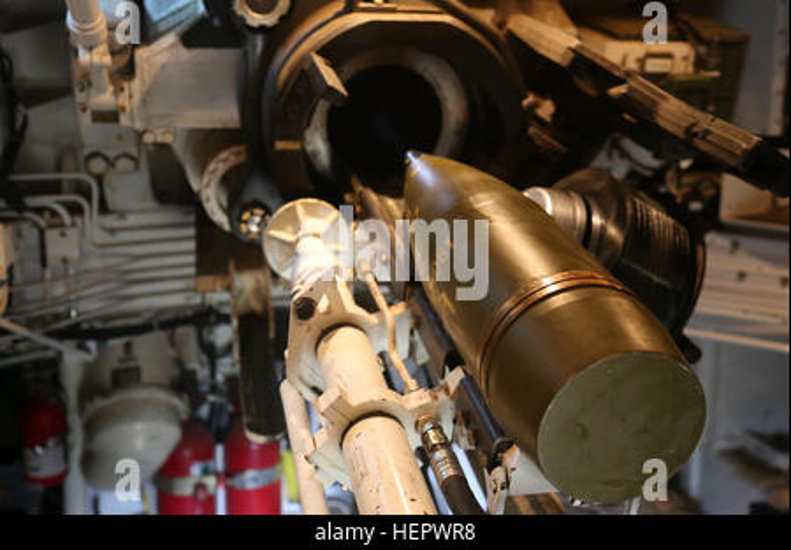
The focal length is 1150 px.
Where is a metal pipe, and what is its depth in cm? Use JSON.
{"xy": [373, 433], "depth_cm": 122.7}
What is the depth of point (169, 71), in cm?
173.0
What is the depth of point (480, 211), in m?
1.285
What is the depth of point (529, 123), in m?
1.790
